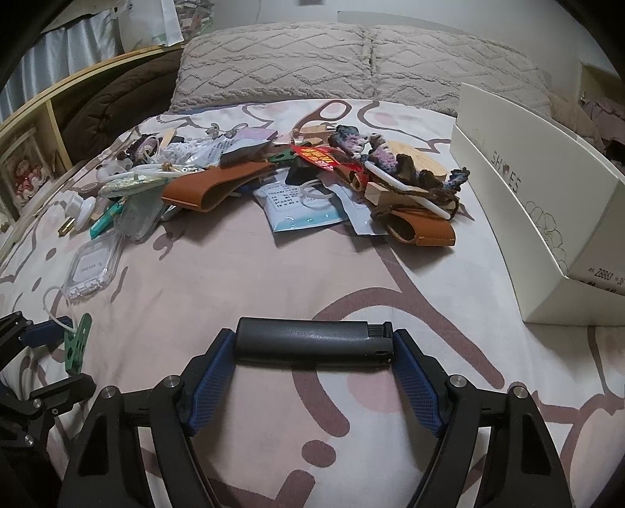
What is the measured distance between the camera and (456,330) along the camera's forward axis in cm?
11.4

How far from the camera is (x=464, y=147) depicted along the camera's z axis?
0.786 ft

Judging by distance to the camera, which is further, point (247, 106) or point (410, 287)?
point (247, 106)

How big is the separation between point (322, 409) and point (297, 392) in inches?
0.54

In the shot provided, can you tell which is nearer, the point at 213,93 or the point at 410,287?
the point at 410,287

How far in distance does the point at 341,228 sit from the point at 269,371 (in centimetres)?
11.1

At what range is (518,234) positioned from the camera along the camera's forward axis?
133 mm

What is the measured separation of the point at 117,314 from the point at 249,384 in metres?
0.113

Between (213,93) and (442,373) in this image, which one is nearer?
(442,373)

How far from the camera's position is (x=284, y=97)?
54.7 cm

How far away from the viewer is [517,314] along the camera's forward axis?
0.117 meters

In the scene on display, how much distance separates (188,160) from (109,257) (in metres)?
0.145

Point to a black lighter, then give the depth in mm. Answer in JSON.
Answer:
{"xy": [314, 341], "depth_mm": 107}

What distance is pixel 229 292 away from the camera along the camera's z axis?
0.454ft

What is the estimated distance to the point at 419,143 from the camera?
11.94 inches

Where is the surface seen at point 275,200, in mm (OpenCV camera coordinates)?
(-31, -55, 186)

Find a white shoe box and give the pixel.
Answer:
(547, 218)

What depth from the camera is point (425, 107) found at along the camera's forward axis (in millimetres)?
498

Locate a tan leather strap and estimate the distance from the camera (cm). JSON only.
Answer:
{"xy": [216, 188], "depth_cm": 17.1}

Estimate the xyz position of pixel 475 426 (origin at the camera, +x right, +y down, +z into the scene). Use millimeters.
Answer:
(47, 46, 48)
